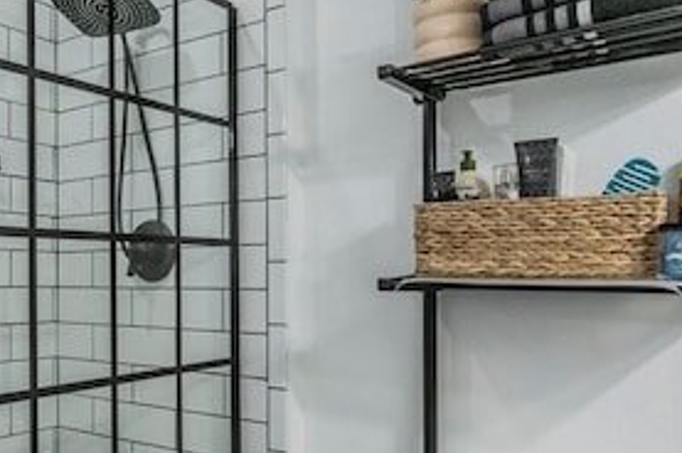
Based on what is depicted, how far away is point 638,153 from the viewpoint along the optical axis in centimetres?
145

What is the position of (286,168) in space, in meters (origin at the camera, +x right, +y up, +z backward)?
(-0.13, 0.13, -1.74)

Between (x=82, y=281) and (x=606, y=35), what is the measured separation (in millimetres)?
977

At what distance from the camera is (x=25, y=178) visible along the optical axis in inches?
50.7

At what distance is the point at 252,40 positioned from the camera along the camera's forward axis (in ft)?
5.85

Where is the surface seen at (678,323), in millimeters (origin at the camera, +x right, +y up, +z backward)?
(540, -161, -1413)

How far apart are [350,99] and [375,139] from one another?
0.35 ft

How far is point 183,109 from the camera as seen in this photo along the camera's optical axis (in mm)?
1674

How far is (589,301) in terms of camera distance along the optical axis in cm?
148

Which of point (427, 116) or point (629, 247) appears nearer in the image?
point (629, 247)

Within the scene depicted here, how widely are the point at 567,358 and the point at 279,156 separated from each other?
71 cm

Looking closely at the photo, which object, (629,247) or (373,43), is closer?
(629,247)

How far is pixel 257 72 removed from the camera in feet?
5.85

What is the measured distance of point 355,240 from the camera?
169 cm

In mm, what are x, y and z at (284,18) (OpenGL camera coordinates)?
(-134, 464, -1739)

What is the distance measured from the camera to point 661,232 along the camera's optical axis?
1.26 m

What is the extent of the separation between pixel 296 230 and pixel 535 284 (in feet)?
1.97

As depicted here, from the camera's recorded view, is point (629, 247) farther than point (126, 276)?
No

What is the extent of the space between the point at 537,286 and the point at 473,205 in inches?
6.6

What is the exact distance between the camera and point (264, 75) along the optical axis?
1772mm
